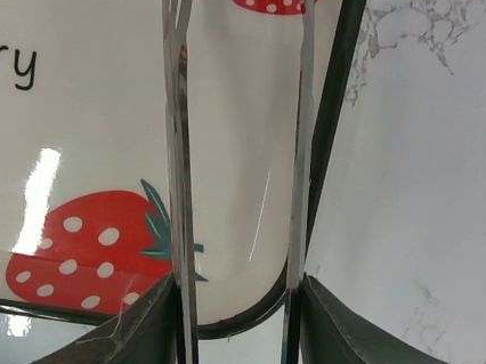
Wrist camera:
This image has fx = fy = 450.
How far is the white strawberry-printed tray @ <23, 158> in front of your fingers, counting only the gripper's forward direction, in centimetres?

6.5

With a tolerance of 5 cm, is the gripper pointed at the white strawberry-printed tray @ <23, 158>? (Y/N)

N

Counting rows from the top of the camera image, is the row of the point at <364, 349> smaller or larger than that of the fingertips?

larger

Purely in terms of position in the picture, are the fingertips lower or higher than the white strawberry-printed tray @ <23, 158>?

lower

